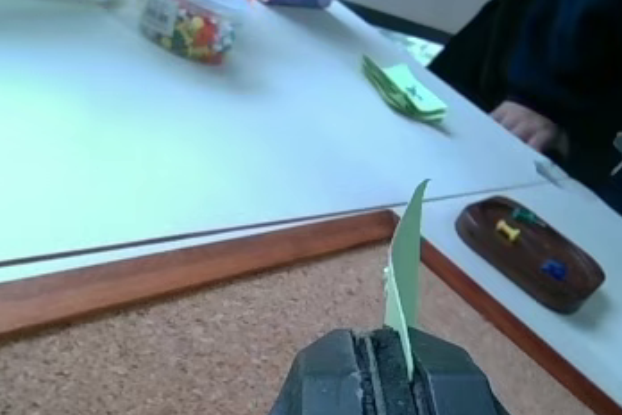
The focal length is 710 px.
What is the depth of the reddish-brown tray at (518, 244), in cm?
41.1
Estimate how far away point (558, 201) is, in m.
0.569
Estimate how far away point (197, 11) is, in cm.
40.9
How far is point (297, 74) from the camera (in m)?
0.487
